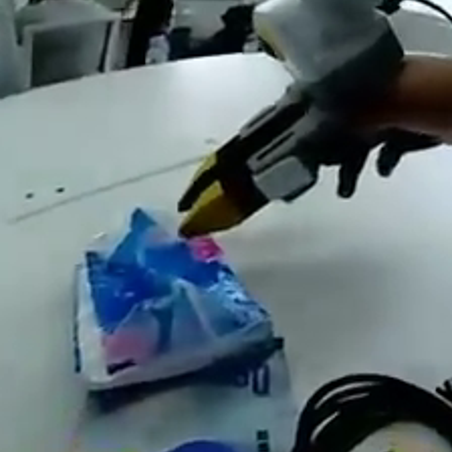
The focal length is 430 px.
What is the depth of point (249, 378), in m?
0.21
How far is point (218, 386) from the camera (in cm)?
21.0
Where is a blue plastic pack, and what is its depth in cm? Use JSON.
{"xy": [162, 305], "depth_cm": 19.2}
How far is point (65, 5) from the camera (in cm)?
133.4
